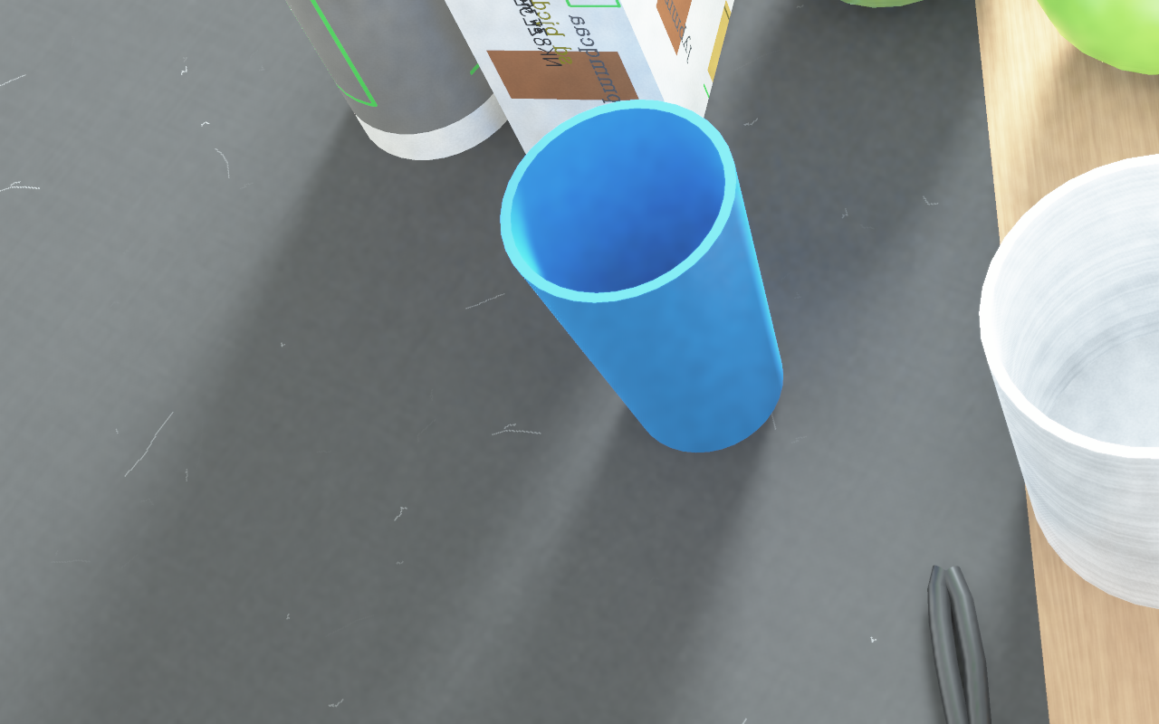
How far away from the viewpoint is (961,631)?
2.286ft

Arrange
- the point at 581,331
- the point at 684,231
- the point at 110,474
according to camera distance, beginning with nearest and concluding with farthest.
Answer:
the point at 581,331 → the point at 684,231 → the point at 110,474

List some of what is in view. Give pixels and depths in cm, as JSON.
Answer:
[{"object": "cup", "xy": [629, 231], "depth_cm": 74.2}]

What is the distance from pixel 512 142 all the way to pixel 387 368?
0.092 m

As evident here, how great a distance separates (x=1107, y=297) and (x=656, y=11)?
16.9 centimetres

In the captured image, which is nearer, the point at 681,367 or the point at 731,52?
the point at 681,367

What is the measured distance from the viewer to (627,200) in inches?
28.87

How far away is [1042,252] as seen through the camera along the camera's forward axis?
26.61 inches

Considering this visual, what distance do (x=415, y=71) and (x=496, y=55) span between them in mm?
35

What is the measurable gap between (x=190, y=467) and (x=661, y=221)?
0.597 ft

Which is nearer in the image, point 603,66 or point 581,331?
point 581,331

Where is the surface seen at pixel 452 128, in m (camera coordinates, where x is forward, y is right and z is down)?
(0.838, -0.042, -0.078)

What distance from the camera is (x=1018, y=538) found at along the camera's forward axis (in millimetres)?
713

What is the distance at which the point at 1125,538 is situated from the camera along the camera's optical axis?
659mm

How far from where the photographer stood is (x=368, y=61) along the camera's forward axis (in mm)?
807

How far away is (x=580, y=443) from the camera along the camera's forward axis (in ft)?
2.536

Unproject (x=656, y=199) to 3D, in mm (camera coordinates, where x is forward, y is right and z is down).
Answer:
(734, 23, -47)

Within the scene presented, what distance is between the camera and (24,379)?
85.2cm
